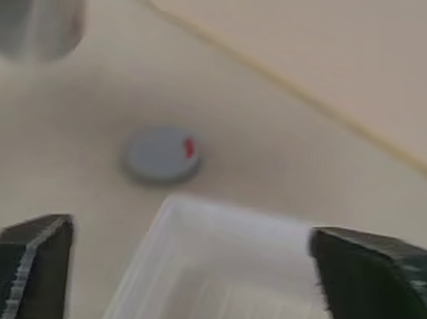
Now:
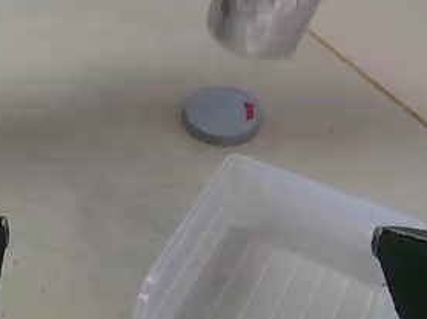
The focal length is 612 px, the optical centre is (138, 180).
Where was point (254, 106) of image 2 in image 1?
[194, 143]
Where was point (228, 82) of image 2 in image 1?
[164, 121]
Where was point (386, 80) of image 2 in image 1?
[320, 97]
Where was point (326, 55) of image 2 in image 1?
[258, 81]
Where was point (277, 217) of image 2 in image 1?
[227, 253]
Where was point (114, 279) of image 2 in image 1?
out of view
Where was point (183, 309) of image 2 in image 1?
out of view
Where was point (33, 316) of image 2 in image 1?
out of view
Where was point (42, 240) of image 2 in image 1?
out of view
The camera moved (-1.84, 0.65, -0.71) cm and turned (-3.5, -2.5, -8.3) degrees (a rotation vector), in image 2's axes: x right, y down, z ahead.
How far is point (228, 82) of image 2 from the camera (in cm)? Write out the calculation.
In image 1: (164, 121)
Lens distortion: small
Without the rotation = (164, 121) rotated by (3.5, 2.5, 8.3) degrees = (202, 89)
Parallax in x = 202 - 228 = -26 px
Pixels from centre = 202 - 138 = 64 px
Depth = (focal length * move right - pixels from centre * move ahead) / parallax = (612 * (-1.84) - 64 * (-0.71)) / (-26) = (-1126.08 - (-45.44)) / (-26) = -1080.64 / (-26) = 41.6 cm
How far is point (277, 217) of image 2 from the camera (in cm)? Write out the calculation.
In image 1: (227, 253)
Lens distortion: small
Without the rotation = (227, 253) rotated by (3.5, 2.5, 8.3) degrees = (245, 230)
Parallax in x = 245 - 277 = -32 px
Pixels from centre = 245 - 138 = 107 px
Depth = (focal length * move right - pixels from centre * move ahead) / parallax = (612 * (-1.84) - 107 * (-0.71)) / (-32) = (-1126.08 - (-75.97)) / (-32) = -1050.11 / (-32) = 32.8 cm
